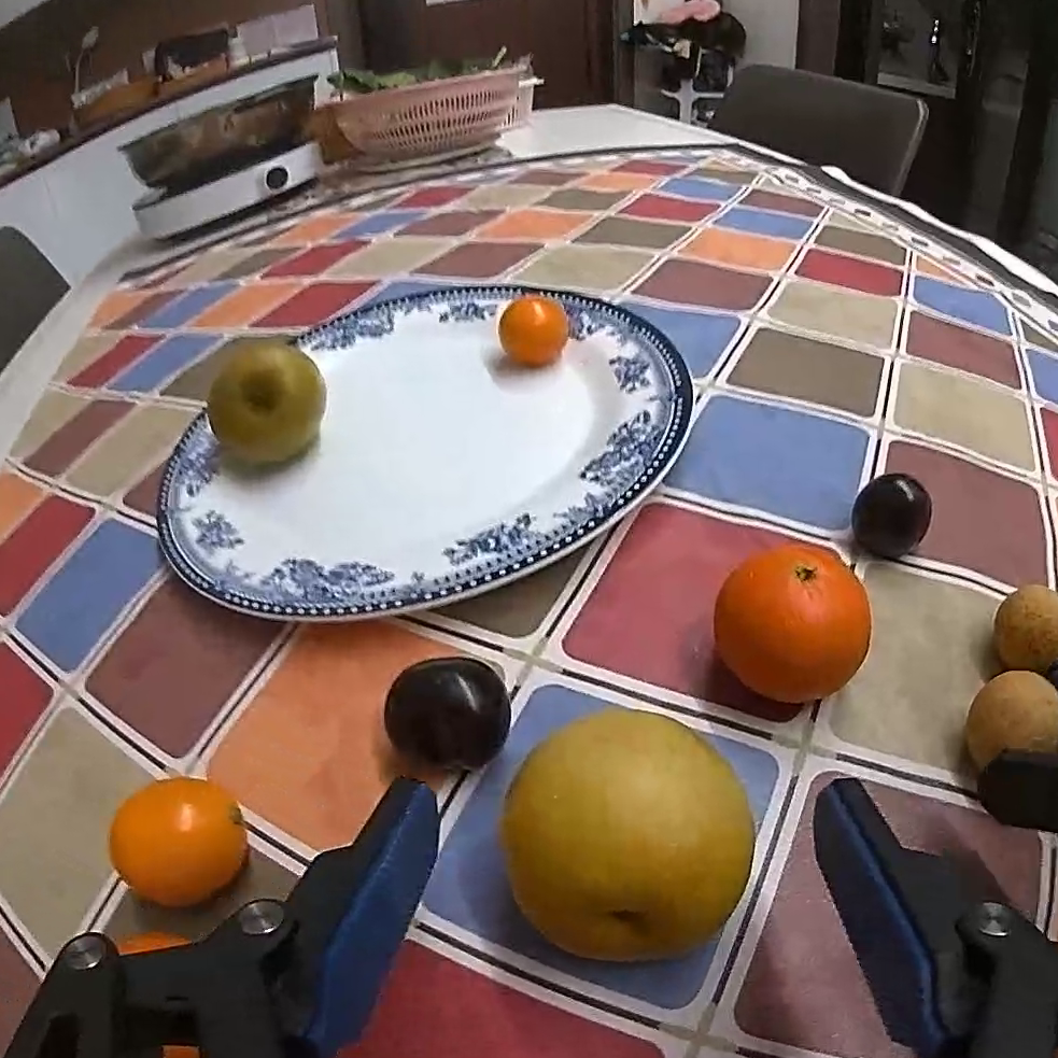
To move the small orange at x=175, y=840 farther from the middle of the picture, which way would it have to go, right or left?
Left
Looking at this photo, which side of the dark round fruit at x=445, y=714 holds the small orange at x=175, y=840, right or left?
Left
